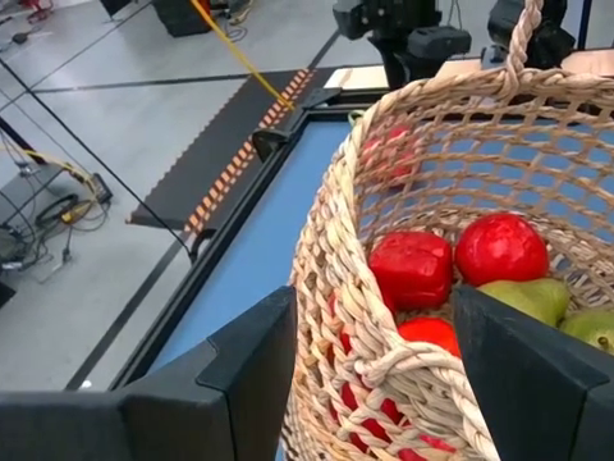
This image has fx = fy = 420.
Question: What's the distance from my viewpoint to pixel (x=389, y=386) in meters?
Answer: 0.18

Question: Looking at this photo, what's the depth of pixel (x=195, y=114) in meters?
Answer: 2.86

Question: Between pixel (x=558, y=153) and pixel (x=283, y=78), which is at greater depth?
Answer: pixel (x=283, y=78)

